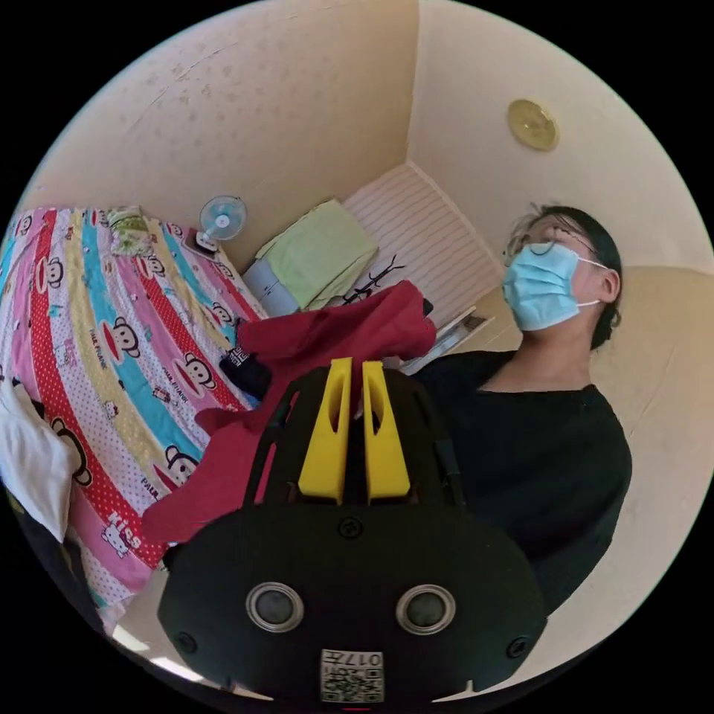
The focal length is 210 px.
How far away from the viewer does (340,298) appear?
8.534 ft

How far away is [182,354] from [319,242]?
6.721 ft

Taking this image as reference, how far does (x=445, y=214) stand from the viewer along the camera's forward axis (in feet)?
7.638

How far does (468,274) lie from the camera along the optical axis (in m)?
2.516

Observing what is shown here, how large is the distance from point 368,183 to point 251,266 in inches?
77.02

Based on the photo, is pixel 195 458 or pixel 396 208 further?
pixel 396 208

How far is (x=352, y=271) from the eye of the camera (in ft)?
7.790

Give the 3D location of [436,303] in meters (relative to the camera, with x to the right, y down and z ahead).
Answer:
(0.998, -0.805, 2.582)

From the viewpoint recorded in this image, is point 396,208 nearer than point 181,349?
No

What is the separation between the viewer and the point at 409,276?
2.524 meters

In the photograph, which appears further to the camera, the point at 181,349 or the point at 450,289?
the point at 450,289

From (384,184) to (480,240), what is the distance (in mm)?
1553

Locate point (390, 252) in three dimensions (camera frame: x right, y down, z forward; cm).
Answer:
(39.7, -145.4, 248.5)

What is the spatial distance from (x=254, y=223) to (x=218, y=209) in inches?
31.30

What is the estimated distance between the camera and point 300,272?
2262 mm

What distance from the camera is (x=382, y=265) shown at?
2523mm

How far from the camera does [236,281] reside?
1.438 m
